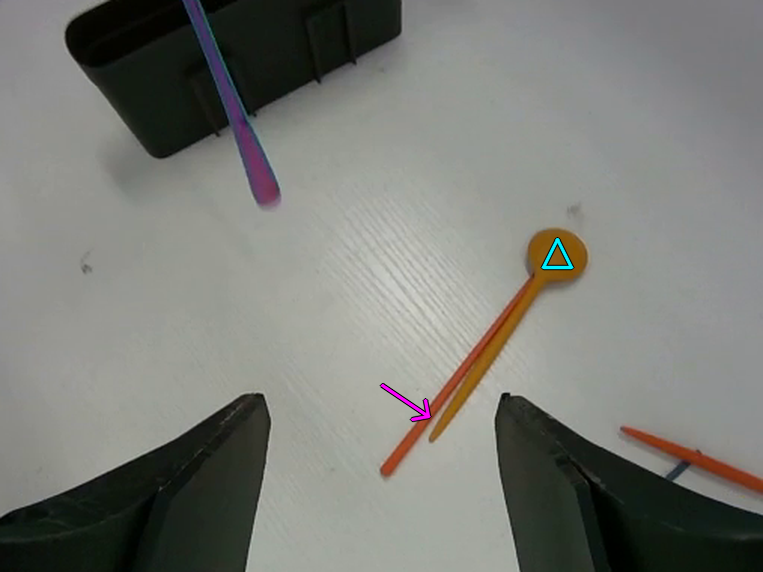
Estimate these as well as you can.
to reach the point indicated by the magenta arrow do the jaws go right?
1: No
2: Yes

2: Yes

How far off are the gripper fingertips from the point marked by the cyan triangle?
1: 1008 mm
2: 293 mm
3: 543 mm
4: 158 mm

2: 293 mm

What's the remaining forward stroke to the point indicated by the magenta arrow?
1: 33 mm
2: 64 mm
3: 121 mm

3: 121 mm

